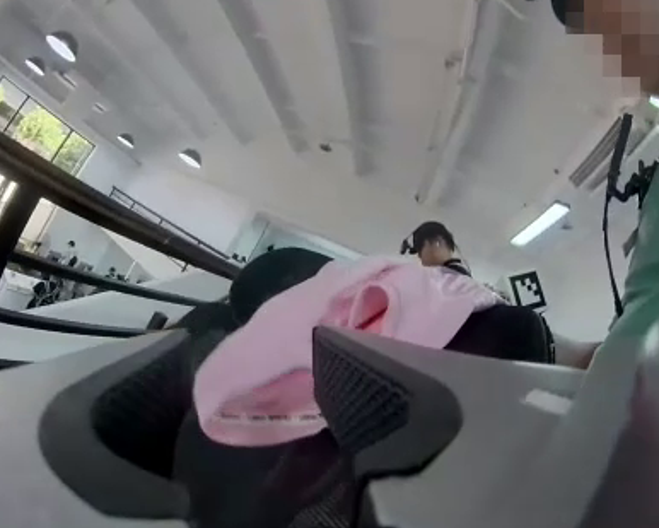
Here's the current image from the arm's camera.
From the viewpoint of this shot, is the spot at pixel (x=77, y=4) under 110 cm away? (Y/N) N.
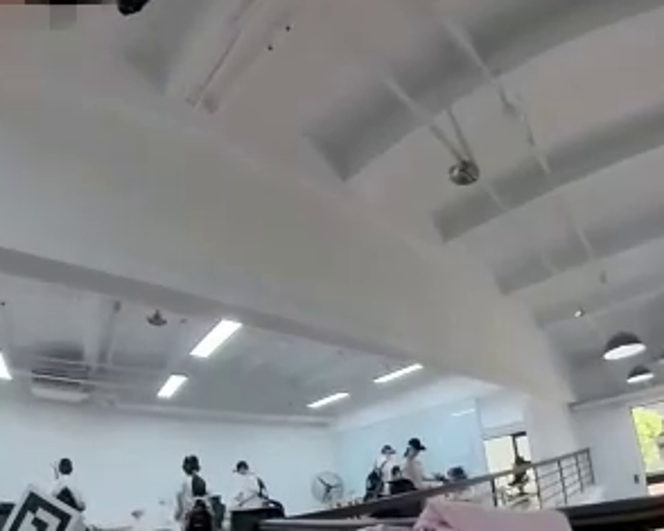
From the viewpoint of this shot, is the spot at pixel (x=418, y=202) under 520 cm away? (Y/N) Y.
